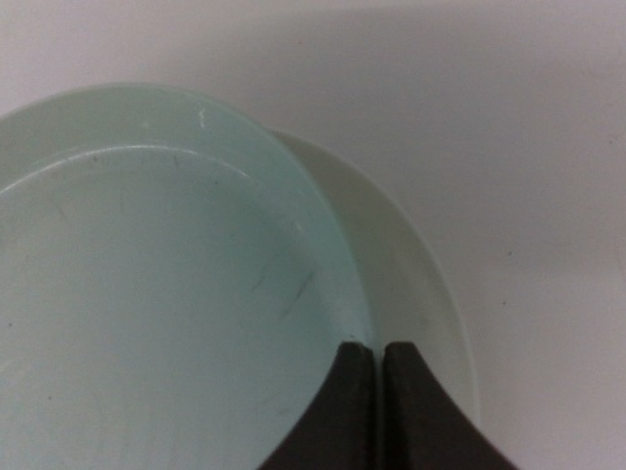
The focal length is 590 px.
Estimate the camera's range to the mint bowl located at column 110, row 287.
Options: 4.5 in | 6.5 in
6.5 in

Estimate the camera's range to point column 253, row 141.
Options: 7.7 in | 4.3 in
7.7 in

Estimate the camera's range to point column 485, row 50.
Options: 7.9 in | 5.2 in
7.9 in

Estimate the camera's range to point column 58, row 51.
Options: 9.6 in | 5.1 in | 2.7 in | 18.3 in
9.6 in

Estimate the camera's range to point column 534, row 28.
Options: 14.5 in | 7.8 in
7.8 in

